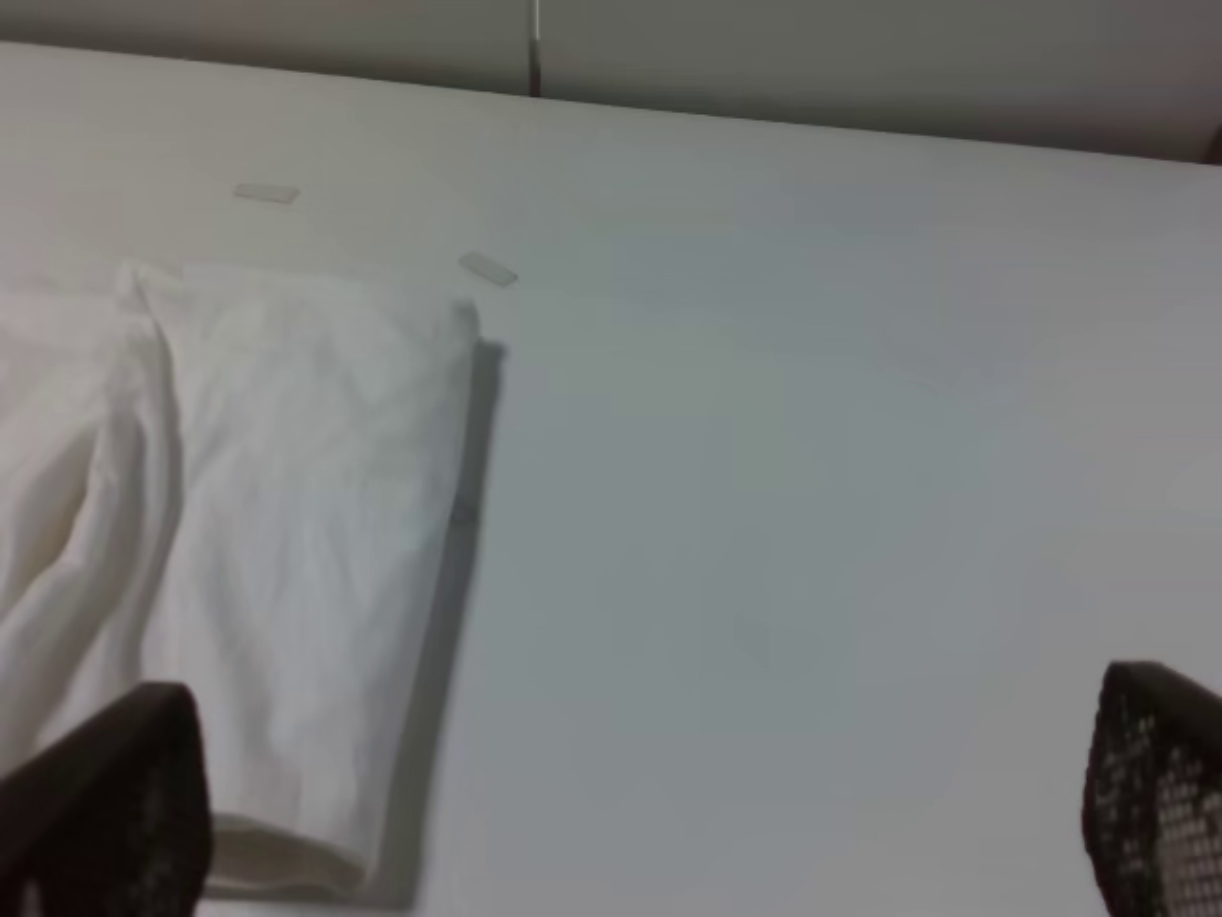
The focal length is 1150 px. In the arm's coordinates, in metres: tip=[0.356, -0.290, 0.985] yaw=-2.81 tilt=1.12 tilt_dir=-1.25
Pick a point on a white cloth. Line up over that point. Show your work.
White cloth: pixel (260, 425)
Spot straight below the gripper: below the image
Error right in the image ≈ -0.126 m
Error up in the image ≈ 0.239 m
Image right, in the arm's axes = (cos(yaw), sin(yaw)) = (cos(-2.81), sin(-2.81)) = (-0.946, -0.326)
Image up, in the arm's axes = (-sin(yaw), cos(yaw)) = (0.326, -0.946)
Move = error right · image right + error up · image up = -0.126 · (-0.946, -0.326) + 0.239 · (0.326, -0.946) = (0.197, -0.185) m
New position = tip + move = (0.356, -0.290) + (0.197, -0.185) = (0.553, -0.475) m
Distance to move = √(0.197² + (-0.185)²) = 0.270 m
Lined up already (within 0.02 m)? 0.270 ≥ 0.02, so no
